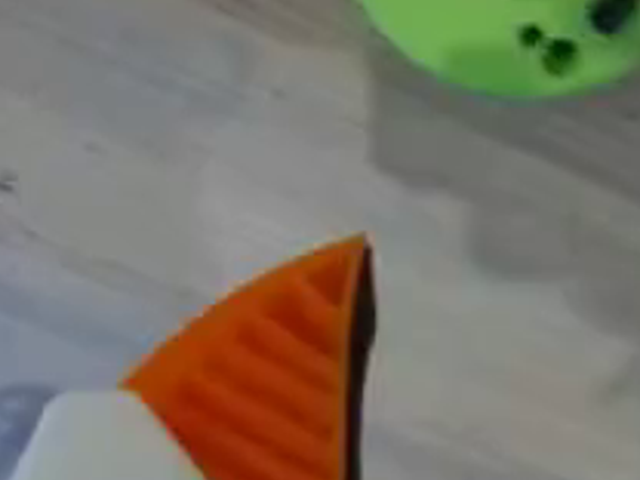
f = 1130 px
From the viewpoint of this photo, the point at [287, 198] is 315 millimetres away.
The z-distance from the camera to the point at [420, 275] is 319 millimetres.
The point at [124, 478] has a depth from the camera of 129 millimetres.
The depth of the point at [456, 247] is 312 millimetres.
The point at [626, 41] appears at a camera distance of 256 millimetres.
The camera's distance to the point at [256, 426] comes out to 138 millimetres.
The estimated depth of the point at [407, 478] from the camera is 353 millimetres.
